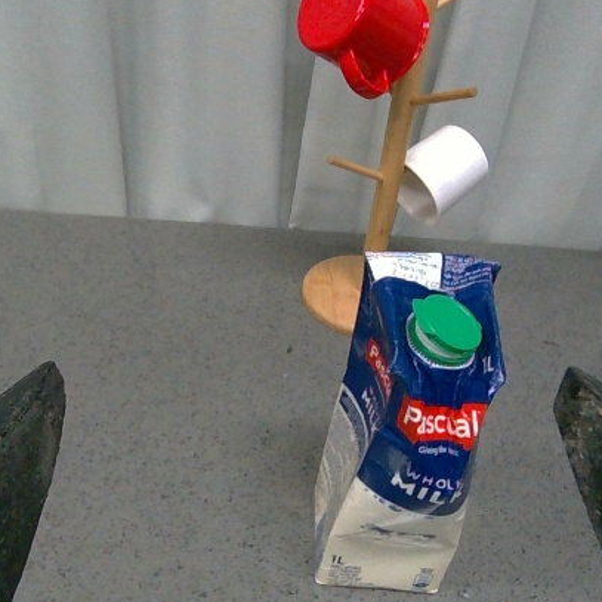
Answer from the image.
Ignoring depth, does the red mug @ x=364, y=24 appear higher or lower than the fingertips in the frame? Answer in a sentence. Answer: In the frame, the red mug @ x=364, y=24 appears higher than the fingertips.
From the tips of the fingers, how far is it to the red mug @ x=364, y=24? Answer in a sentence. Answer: The separation between the fingertips and the red mug @ x=364, y=24 measures 35.3 centimeters.
